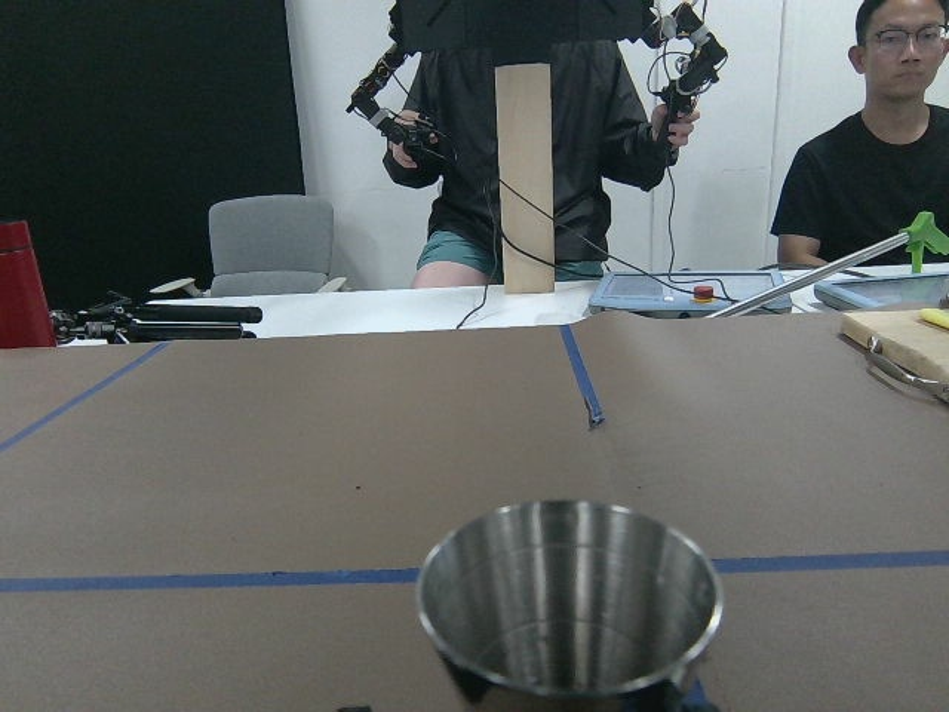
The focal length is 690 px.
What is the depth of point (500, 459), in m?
0.41
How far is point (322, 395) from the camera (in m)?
0.54
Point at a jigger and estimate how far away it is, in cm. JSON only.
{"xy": [561, 607], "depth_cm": 13.6}
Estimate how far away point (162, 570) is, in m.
0.33
